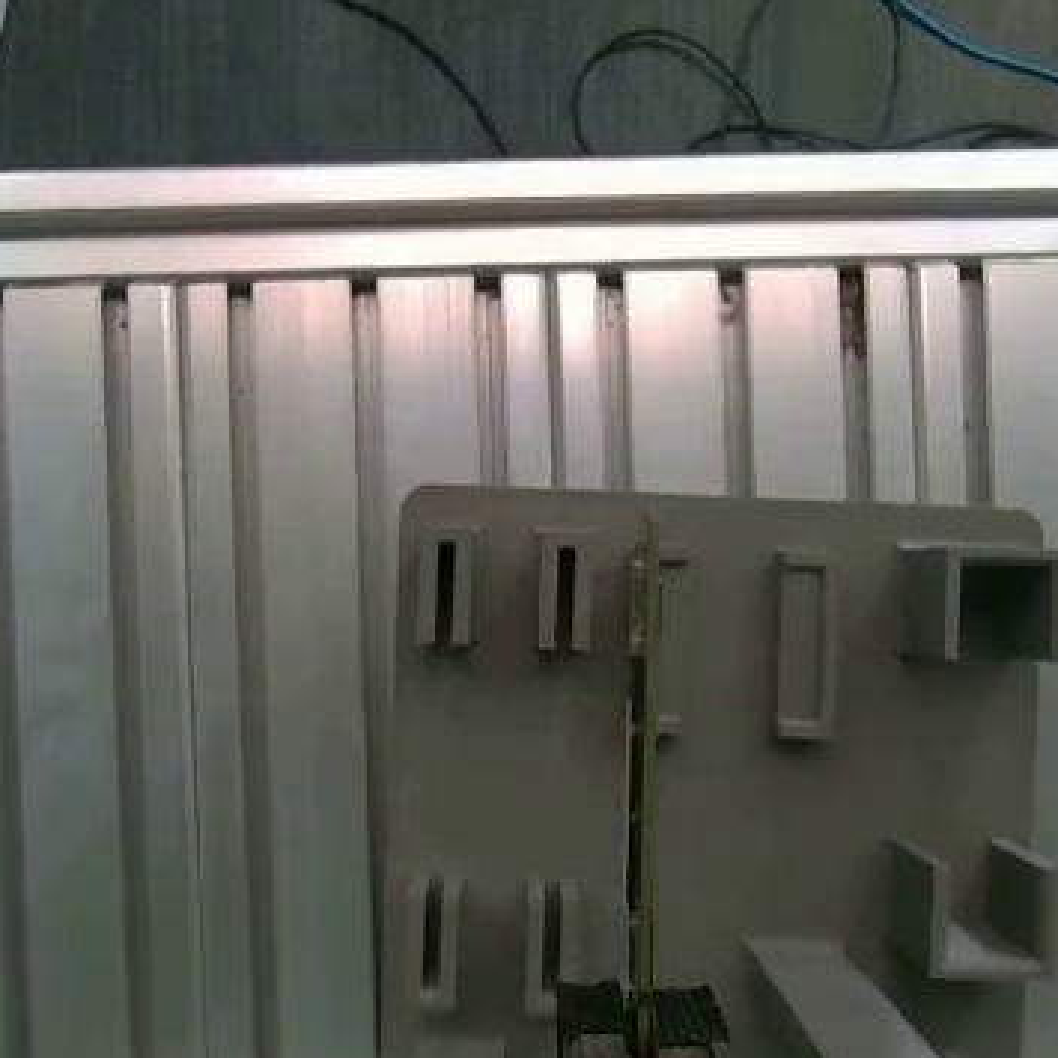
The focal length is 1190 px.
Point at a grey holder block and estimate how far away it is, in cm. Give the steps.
Pixel: (1011, 949)
Opposite edges: (889, 908), (1053, 908)
Size in the image = 1053 − 889 = 164 px
Physical size ≈ 4.8 cm
Distance = focal length × physical size ÷ size in the image = 1190 × 4.8 ÷ 164 = 34.8 cm
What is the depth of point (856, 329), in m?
0.390
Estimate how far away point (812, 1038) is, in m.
0.298
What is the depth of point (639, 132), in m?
1.220
